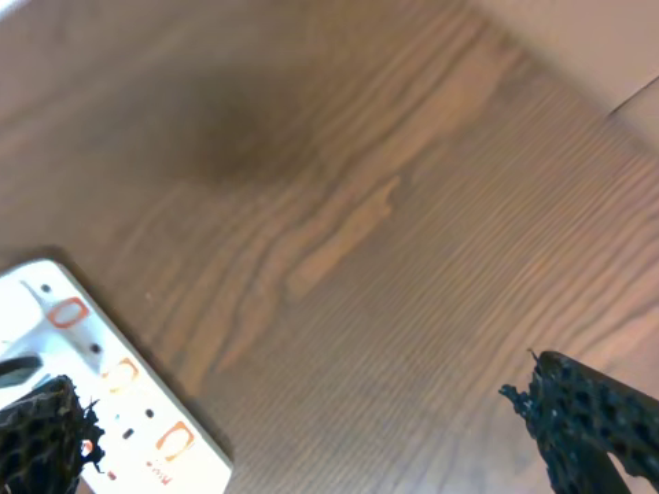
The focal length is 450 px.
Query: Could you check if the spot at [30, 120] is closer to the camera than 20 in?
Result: yes
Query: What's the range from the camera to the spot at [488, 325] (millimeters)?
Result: 316
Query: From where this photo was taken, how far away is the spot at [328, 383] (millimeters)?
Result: 300
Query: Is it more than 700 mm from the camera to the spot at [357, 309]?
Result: no
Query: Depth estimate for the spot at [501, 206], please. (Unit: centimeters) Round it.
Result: 34
